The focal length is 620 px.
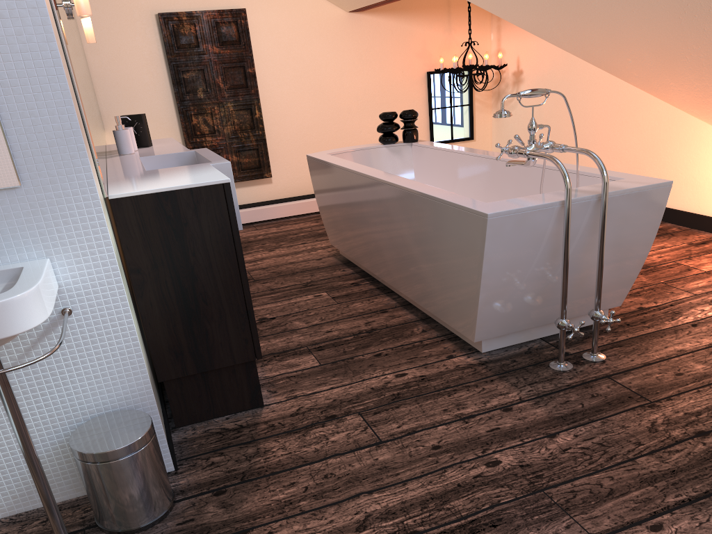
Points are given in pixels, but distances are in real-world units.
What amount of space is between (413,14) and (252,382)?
415 centimetres

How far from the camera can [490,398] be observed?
7.27 ft

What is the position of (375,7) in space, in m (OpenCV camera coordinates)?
(0.16, -2.23, 4.82)

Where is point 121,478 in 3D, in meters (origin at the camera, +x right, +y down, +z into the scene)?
(-0.62, 0.49, 1.63)

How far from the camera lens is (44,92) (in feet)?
4.84

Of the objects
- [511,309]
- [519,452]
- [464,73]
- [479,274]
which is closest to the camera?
[519,452]

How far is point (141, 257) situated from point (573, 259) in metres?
1.54

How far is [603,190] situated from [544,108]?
324 centimetres

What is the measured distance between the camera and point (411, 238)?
2.69 meters

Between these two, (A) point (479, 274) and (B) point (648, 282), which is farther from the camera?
(B) point (648, 282)

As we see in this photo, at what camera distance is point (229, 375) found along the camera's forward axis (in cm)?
220

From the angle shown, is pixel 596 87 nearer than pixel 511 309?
No

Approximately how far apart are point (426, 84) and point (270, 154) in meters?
1.55

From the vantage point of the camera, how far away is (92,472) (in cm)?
162

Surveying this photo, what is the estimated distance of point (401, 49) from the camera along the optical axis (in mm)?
5316

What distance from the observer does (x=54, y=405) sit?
5.73 ft

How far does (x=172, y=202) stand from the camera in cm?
190

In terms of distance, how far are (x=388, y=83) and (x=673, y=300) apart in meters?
3.32

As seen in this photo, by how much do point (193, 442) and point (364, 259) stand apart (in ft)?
5.20

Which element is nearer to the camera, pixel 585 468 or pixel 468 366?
pixel 585 468

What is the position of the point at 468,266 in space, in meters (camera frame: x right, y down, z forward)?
(0.41, -0.09, 2.26)

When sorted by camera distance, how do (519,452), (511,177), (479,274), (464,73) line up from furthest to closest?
(464,73), (511,177), (479,274), (519,452)

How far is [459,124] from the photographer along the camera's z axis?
5.72 metres
